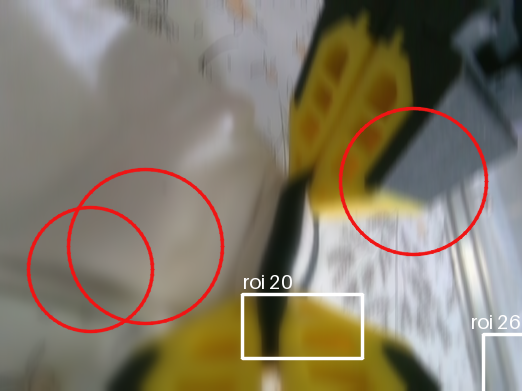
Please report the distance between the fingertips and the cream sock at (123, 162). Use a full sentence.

Measured at the fingertips, my distance to the cream sock at (123, 162) is 6.6 centimeters.

